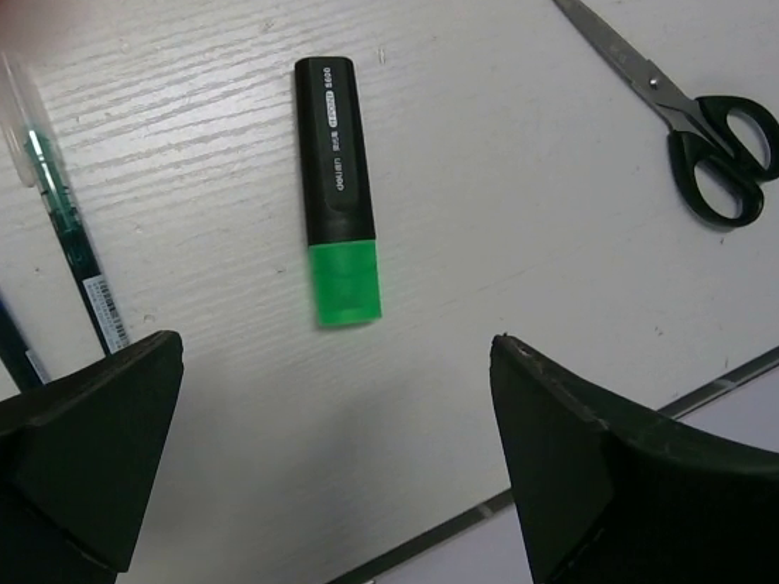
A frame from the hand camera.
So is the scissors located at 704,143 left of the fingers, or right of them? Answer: Right.
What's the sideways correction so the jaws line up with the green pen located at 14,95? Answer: Left 11.7cm.
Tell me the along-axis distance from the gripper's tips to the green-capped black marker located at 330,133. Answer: 9.9cm.
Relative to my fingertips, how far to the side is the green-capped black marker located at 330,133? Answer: Left 0.4cm.
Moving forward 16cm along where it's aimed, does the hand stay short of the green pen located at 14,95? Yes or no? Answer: No.
